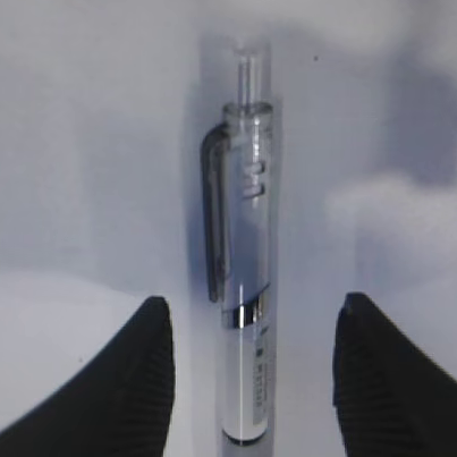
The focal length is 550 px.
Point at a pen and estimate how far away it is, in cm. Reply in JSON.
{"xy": [236, 154], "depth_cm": 11.8}
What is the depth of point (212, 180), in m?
0.122
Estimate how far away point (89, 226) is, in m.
0.133
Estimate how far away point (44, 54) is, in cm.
12.0
